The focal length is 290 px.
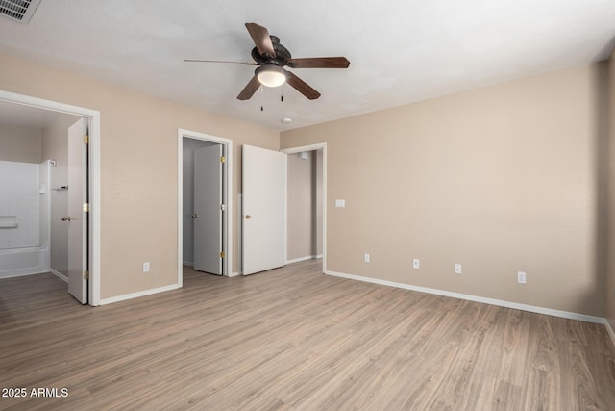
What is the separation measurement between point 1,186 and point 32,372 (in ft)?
15.3

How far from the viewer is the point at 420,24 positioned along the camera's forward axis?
220cm

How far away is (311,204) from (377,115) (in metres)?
2.55

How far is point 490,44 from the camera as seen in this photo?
2.47 meters

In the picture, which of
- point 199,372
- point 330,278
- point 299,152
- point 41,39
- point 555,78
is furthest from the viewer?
point 299,152

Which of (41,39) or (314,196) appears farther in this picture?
(314,196)

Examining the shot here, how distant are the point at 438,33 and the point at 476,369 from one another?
2.50m

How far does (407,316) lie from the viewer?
9.70 feet

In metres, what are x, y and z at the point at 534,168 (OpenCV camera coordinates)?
(2.36, -0.38, 3.04)

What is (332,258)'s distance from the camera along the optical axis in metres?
4.70

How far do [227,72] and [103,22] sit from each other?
1051 mm

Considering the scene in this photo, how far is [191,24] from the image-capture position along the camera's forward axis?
218 centimetres

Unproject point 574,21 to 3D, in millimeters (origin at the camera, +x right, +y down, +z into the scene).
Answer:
(1966, -1353, 2154)

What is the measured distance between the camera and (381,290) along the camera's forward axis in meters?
3.87

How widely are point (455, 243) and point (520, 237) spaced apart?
0.64 m

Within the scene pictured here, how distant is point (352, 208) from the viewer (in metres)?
4.48

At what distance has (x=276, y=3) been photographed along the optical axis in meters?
1.96

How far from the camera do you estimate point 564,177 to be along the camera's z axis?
9.48ft

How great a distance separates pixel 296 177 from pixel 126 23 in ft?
12.7

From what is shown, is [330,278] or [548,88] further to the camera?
[330,278]

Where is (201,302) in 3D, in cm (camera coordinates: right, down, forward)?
(-122, 111, 335)

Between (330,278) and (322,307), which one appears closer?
(322,307)

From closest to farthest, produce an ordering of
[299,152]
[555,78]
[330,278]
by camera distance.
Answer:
1. [555,78]
2. [330,278]
3. [299,152]
